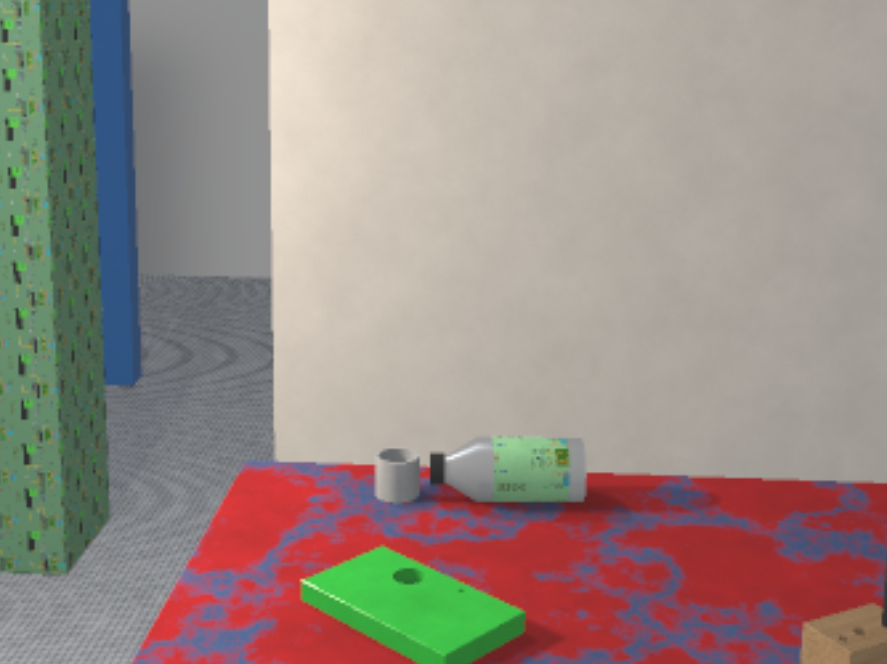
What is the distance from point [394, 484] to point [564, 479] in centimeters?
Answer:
15.8
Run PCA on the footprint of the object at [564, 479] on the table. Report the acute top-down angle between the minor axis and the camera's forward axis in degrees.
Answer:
2
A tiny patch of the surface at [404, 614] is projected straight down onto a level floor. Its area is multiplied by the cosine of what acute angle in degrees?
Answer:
1
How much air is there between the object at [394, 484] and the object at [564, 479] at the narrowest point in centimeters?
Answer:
1.0
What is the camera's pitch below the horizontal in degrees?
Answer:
16
